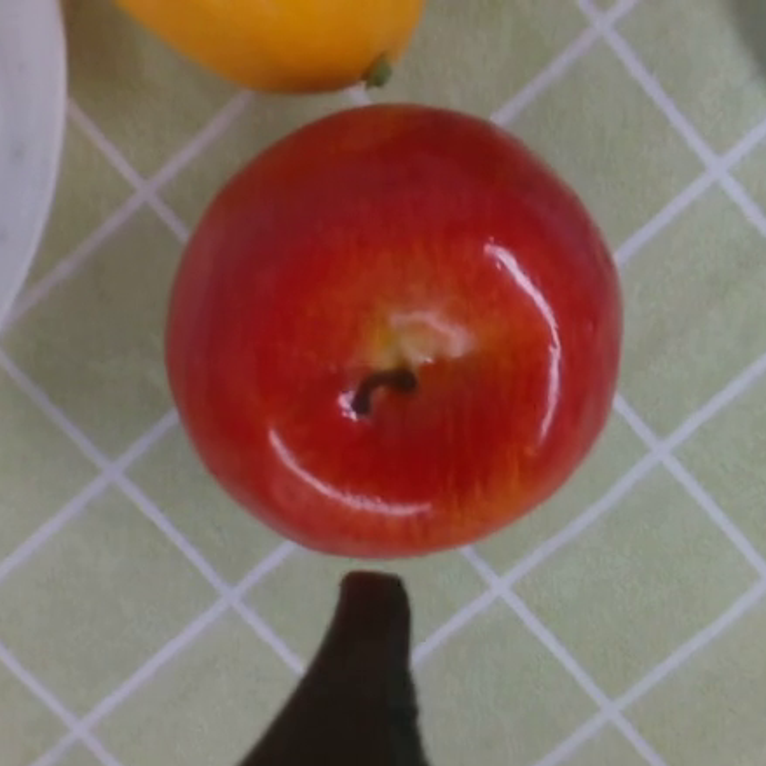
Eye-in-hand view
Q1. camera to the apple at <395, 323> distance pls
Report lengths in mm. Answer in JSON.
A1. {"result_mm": 172}

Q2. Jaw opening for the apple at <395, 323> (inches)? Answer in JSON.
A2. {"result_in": 3.2}

